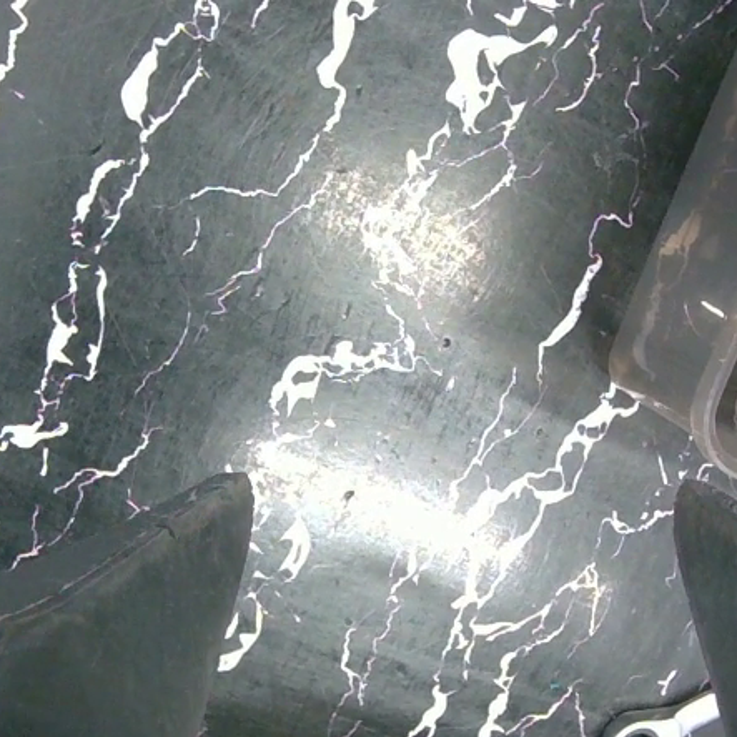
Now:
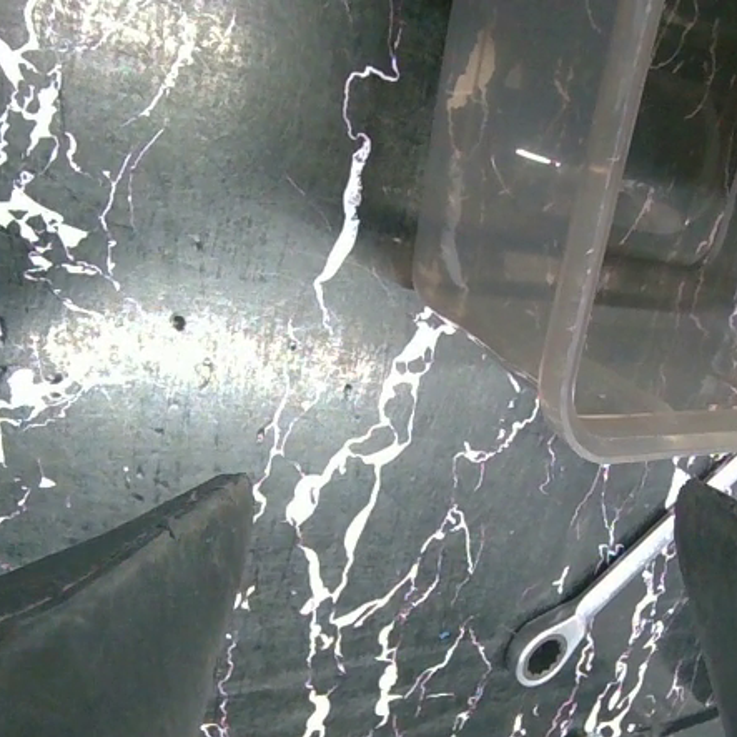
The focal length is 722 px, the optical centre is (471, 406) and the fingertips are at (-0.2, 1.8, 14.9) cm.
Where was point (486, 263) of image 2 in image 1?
[662, 372]
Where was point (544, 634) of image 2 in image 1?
[640, 725]
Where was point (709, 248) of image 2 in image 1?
out of view
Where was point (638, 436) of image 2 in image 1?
out of view
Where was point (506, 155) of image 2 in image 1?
[694, 300]
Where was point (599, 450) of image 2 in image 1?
[726, 463]
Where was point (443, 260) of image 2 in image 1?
[633, 357]
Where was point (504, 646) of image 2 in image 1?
[602, 726]
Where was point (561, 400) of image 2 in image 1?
[706, 410]
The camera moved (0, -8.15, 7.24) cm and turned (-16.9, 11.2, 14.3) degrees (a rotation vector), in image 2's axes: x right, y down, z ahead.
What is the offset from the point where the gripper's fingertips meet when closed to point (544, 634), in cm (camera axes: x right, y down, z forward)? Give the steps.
Match in image 1: (640, 725)
Lens distortion: small
Without the rotation = (640, 725) rotated by (16.9, -11.2, -14.3) degrees = (530, 461)
Shift in y = 461 - 634 = -173 px
Pixels from centre = 461 - 406 = 55 px
Depth = (focal length × move down - pixels from centre × move ahead) / shift = (722 × (-8.15) - 55 × 7.24) / (-173) = (-5884.3 - 398.2) / (-173) = -6282.5 / (-173) = 36.3 cm
Right of the camera = (x - centre x) × depth / focal length = (544 - 471) × 36.3 / 722 = 3.7 cm
Down from the camera = (y - centre y) × depth / focal length = (634 - 406) × 36.3 / 722 = 11.5 cm
Offset = (right, down, depth) - fingertips = (3.7, 11.5, 36.3) - (-0.2, 1.8, 14.9) = (3.9, 9.7, 21.4) cm
Is that point where the fingertips would close? no
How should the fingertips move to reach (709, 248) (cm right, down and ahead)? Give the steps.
Match in image 1: out of view, so can't triangulate
Estimated depth ≈ 33.8 cm
Right of the camera = (x - centre x) × depth / focal length = (709 - 471) × 33.8 / 722 = 11.1 cm
Down from the camera = (y - centre y) × depth / focal length = (248 - 406) × 33.8 / 722 = -7.4 cm
Offset = (right, down, depth) - fingertips = (11.1, -7.4, 33.8) - (-0.2, 1.8, 14.9) = (11.3, -9.2, 18.9) cm
Is that point where the fingertips would close? no
